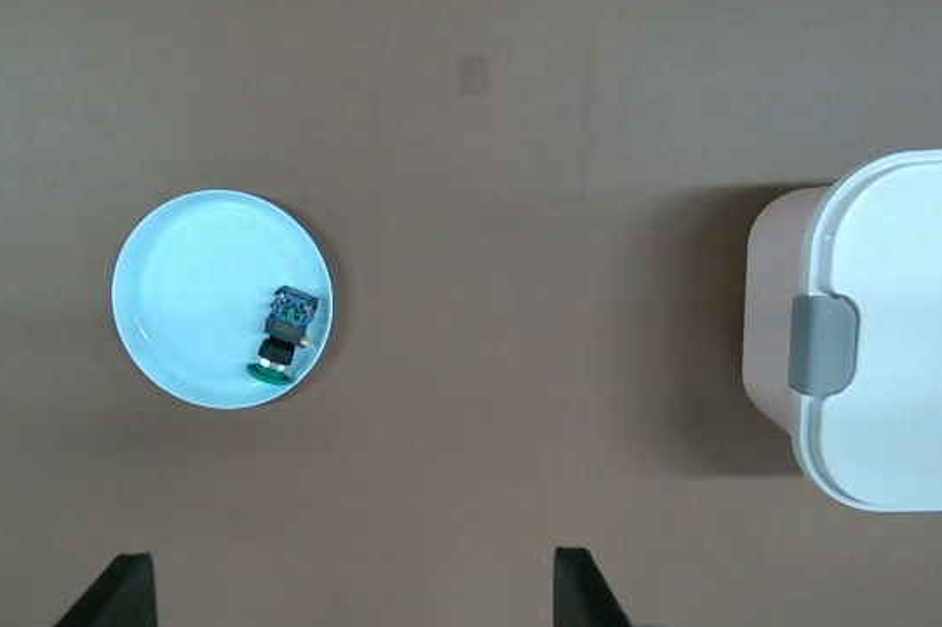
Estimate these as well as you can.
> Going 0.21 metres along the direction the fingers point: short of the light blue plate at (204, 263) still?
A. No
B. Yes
B. Yes
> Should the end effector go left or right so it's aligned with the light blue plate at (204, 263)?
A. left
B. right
A. left
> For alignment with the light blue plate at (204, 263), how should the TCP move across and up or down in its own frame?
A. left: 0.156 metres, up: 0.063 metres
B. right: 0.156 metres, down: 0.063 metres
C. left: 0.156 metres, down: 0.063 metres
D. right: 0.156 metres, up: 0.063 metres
A. left: 0.156 metres, up: 0.063 metres
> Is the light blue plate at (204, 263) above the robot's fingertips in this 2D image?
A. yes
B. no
A. yes
